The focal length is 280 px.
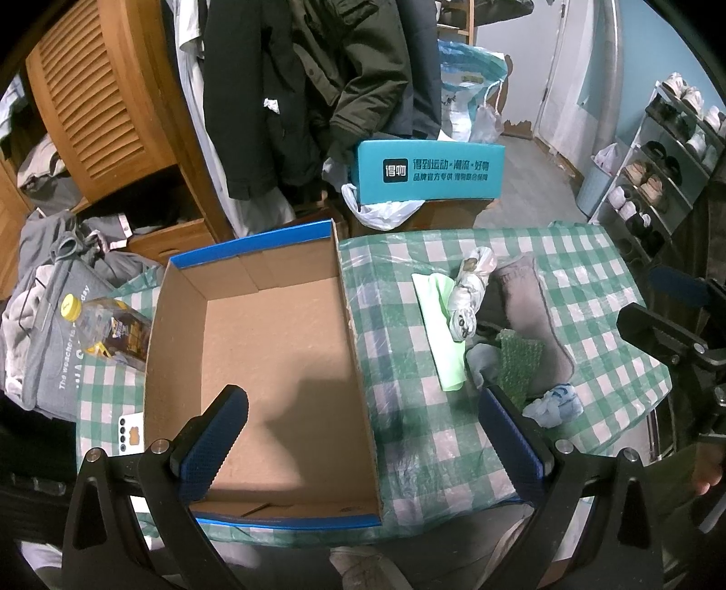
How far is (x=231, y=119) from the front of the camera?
0.404 metres

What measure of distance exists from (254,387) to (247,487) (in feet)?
0.427

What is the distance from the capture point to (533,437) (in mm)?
67

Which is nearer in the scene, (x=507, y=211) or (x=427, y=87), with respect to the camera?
(x=427, y=87)

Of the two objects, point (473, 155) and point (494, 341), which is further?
point (473, 155)

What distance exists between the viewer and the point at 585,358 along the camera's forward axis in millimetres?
332

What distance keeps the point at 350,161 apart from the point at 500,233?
0.311 meters

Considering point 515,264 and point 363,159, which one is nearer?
point 515,264

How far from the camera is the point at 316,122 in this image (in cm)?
53.6

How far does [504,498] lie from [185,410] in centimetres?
39.1

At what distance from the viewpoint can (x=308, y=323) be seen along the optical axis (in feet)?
1.195

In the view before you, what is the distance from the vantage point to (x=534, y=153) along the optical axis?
1314 millimetres

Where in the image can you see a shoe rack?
[658,159]

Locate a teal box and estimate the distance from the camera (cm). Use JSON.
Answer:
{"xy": [429, 169], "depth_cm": 50.9}

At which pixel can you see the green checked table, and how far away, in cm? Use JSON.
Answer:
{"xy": [589, 281], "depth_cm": 39.7}

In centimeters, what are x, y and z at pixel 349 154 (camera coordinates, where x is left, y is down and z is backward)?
(2.3, -28.9, -47.9)

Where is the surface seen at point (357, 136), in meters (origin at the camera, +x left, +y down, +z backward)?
(0.006, -0.308, -0.441)

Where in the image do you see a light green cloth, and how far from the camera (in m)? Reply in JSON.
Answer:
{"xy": [438, 326], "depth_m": 0.348}

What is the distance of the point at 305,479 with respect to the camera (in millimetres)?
268

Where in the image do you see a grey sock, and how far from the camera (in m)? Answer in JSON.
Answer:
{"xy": [531, 317], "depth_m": 0.322}

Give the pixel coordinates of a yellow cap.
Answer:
[71, 307]

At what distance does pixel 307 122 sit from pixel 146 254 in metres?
0.712

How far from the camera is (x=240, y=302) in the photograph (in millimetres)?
383
